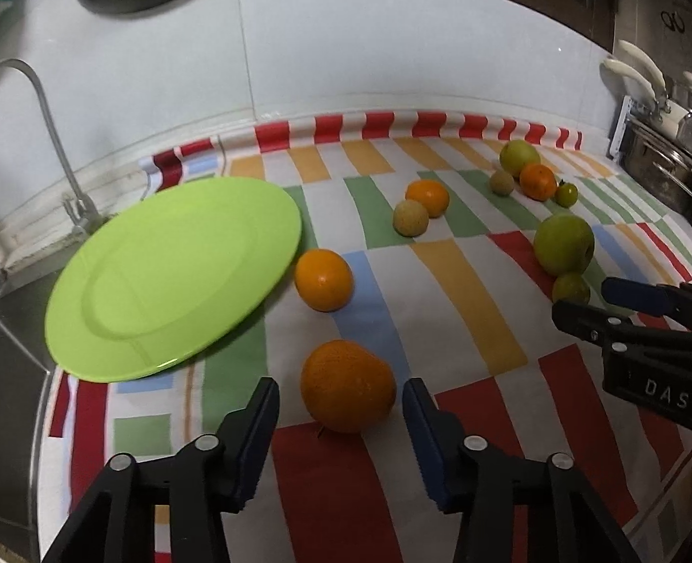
The camera is separated from the spot at (407, 269) by 19.8 cm.
As the crow flies, the spot at (280, 122) to the spot at (407, 269) is 25.9 cm.
In terms of distance to the camera, between the spot at (589, 215) and the spot at (512, 365) the larger belongs to the spot at (589, 215).
Along the camera's viewing axis, the spot at (398, 140) is 37.4 cm out.
Out of the spot at (484, 184) and the spot at (280, 122), the one further from the camera is the spot at (280, 122).
